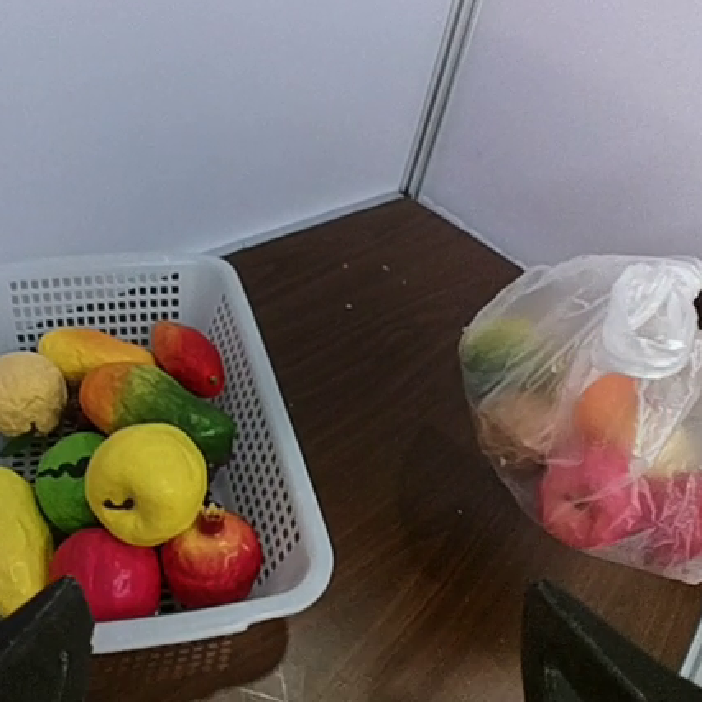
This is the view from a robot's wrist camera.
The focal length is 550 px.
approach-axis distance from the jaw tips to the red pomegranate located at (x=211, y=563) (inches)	6.8
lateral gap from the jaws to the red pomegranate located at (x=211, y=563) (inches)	left 2.3
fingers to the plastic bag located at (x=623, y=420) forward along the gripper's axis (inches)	6.8
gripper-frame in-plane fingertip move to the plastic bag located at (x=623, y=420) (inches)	right 7.3, then down 3.0
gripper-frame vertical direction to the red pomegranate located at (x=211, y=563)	down
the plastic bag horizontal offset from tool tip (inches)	right 7.3
